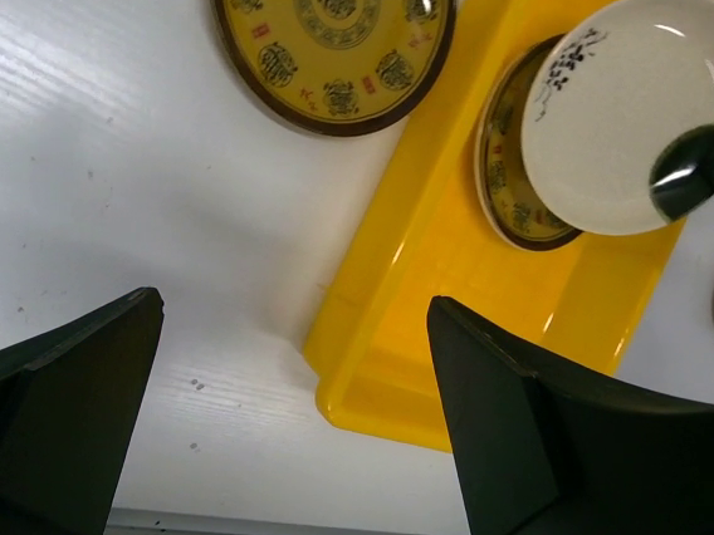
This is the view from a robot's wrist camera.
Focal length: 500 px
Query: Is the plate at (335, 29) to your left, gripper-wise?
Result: No.
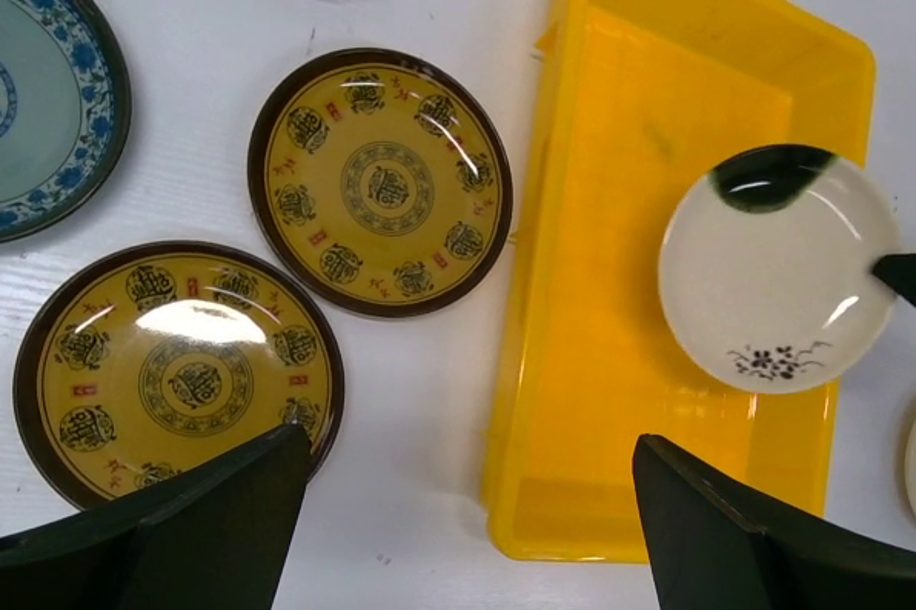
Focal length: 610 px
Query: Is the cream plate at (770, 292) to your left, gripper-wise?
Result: No.
